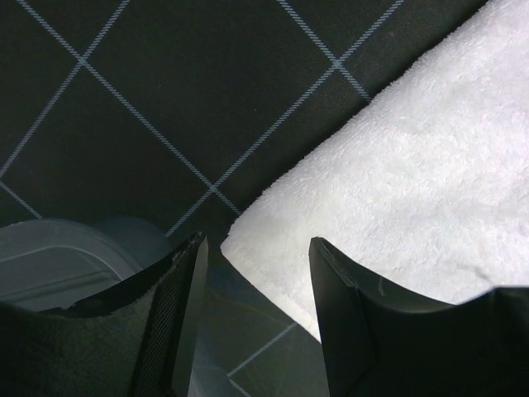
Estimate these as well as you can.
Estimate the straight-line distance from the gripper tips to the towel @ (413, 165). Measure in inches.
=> about 4.1 inches
